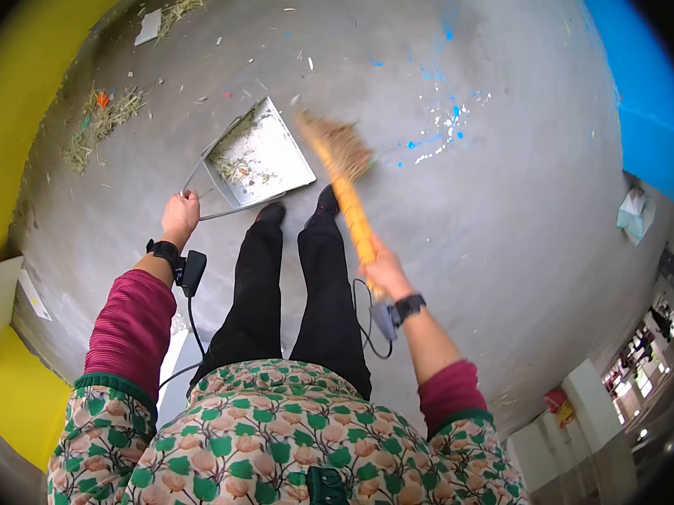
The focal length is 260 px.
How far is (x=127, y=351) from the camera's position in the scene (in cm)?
17.4

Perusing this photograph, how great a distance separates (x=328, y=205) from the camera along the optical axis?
3.068ft

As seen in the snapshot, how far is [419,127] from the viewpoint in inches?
33.94

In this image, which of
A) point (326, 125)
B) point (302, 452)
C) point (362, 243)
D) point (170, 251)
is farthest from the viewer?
point (326, 125)

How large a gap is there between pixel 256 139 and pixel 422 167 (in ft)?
2.092

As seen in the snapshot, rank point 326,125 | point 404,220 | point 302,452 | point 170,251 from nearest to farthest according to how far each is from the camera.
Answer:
point 302,452 < point 170,251 < point 326,125 < point 404,220

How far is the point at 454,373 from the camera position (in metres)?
0.313

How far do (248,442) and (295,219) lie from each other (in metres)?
0.915

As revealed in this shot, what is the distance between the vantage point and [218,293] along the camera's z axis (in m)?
1.160

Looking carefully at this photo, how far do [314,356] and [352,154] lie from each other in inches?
23.54

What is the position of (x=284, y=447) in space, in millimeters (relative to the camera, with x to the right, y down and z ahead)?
(-37, 145, 149)

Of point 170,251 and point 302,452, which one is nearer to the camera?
point 302,452

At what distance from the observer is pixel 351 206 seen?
1.922 feet

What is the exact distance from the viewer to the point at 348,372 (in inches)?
17.72

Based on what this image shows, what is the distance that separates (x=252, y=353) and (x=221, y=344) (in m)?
0.078

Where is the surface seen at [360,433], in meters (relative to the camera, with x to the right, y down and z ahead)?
(0.022, 0.150, 0.177)

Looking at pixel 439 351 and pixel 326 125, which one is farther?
pixel 326 125

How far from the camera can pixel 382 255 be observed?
0.490m

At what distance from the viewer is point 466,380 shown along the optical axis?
29.8 cm

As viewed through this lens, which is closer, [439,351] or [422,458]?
[422,458]

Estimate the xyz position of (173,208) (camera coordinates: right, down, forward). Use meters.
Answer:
(-0.277, -0.078, 0.375)

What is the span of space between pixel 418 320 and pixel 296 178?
705 millimetres

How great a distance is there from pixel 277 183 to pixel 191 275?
26.07 inches
